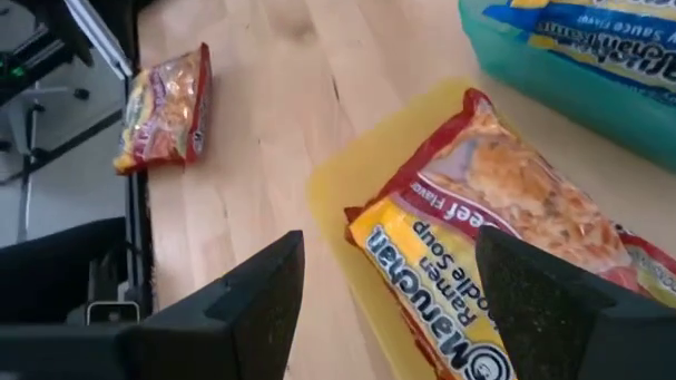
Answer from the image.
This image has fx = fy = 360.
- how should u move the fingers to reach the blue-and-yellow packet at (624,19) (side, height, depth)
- right 4.6 inches, up 2.8 inches, forward 3.6 inches
